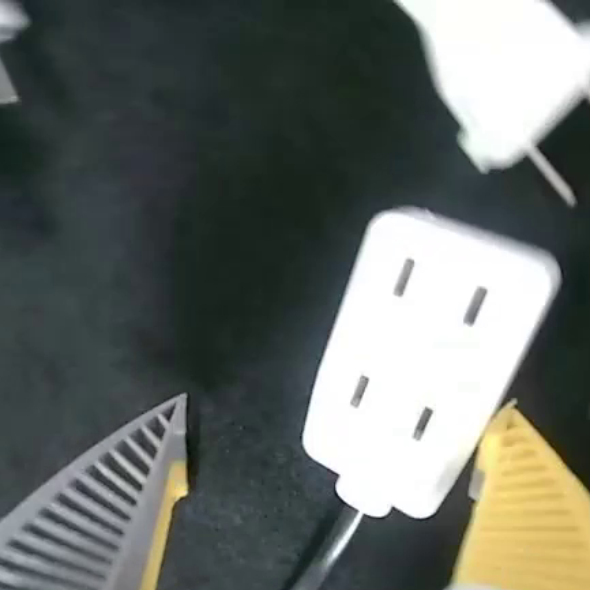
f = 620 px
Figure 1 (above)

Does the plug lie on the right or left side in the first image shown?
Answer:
Right
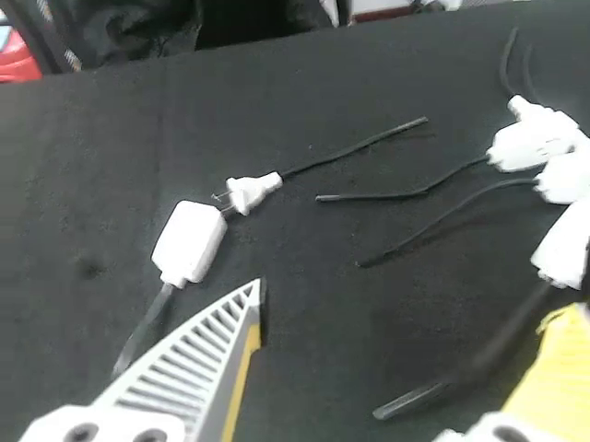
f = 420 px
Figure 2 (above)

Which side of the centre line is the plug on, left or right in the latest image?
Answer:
Left
